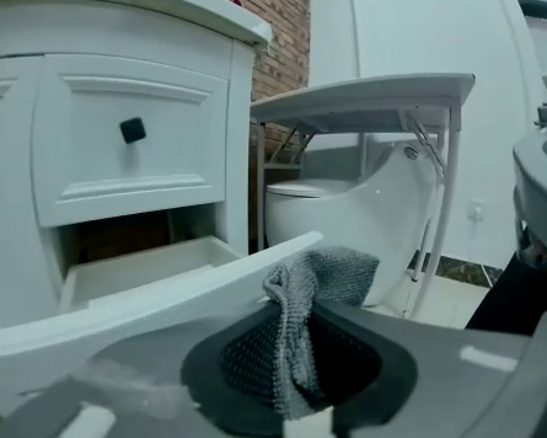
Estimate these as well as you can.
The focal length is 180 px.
- Which is nearer to us in this shot, the cloth at 300,309 or the spot at 194,132?
- the cloth at 300,309
- distance the spot at 205,201 and the cloth at 300,309
Use cm.
- 27.1cm
- Tell me how far into the scene the spot at 387,289 sits, measured from the camera. Use cm.
- 59.1cm
